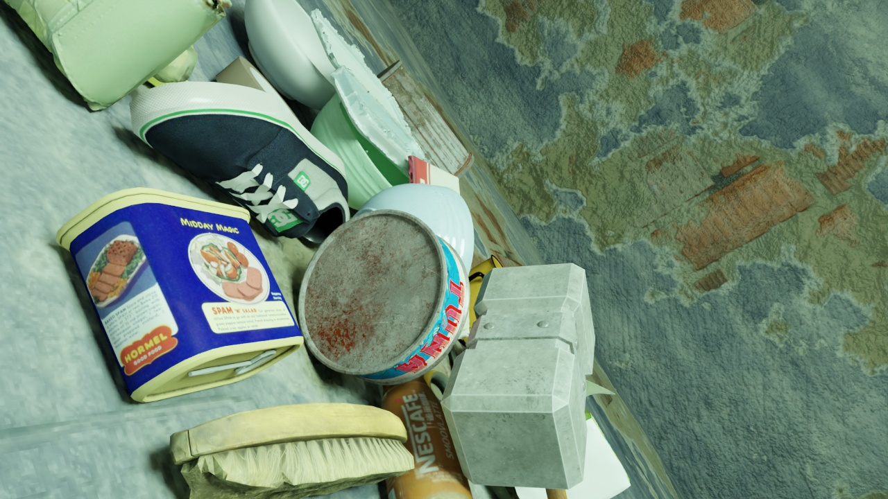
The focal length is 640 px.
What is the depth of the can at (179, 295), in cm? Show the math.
Endpoints: (129, 188), (221, 386)
True span ≈ 12.0 cm
Apparent span = sqrt((221 - 129)^2 + (386 - 188)^2) = 218 px
Depth = focal length * true span / apparent span = 640 * 12.0 / 218 = 35.2 cm
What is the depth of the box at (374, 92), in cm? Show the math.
Endpoints: (314, 9), (422, 158)
True span ≈ 22.0 cm
Apparent span = sqrt((422 - 314)^2 + (158 - 9)^2) = 184 px
Depth = focal length * true span / apparent span = 640 * 22.0 / 184 = 76.5 cm
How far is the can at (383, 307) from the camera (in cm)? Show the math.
Endpoints: (386, 209), (386, 385)
True span ≈ 13.7 cm
Apparent span = 385 - 209 = 176 px
Depth = focal length * true span / apparent span = 640 * 13.7 / 176 = 49.8 cm
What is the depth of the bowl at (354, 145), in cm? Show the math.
Endpoints: (333, 95), (383, 189)
True span ≈ 12.4 cm
Apparent span = sqrt((383 - 333)^2 + (189 - 95)^2) = 106 px
Depth = focal length * true span / apparent span = 640 * 12.4 / 106 = 74.9 cm
